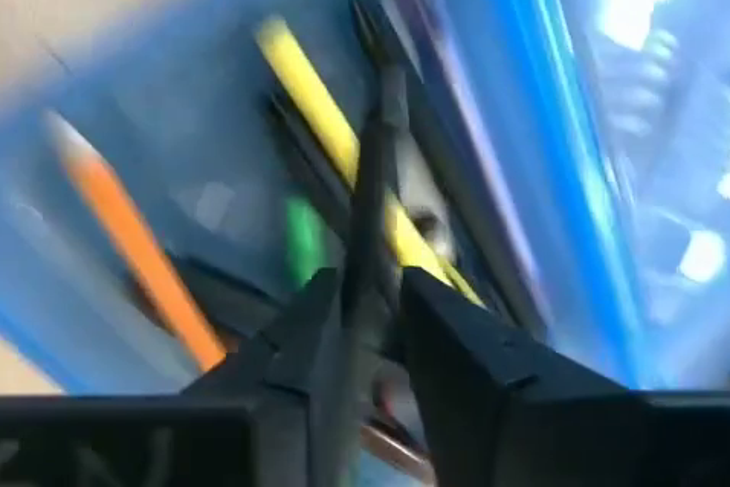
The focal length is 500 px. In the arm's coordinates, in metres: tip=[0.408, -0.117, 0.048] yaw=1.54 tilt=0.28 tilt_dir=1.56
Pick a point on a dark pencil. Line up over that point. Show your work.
Dark pencil: pixel (373, 167)
Where the gripper would land: (330, 225)
Gap right in the image ≈ 0.010 m
Gap up in the image ≈ 0.018 m
Image right, in the arm's axes = (cos(yaw), sin(yaw)) = (cos(1.54), sin(1.54)) = (0.031, 1.000)
Image up, in the arm's axes = (-sin(yaw), cos(yaw)) = (-1.000, 0.031)
Move = gap right * image right + gap up * image up = 0.010 * (0.031, 1.000) + 0.018 * (-1.000, 0.031) = (-0.018, 0.011) m
Goal = tip + move = (0.408, -0.117) + (-0.018, 0.011) = (0.390, -0.106) m
Length of the move = sqrt((-0.018)^2 + 0.011^2) = 0.021 m
Lined up before the move (within 0.02 m)? 0.021 >= 0.02, so no
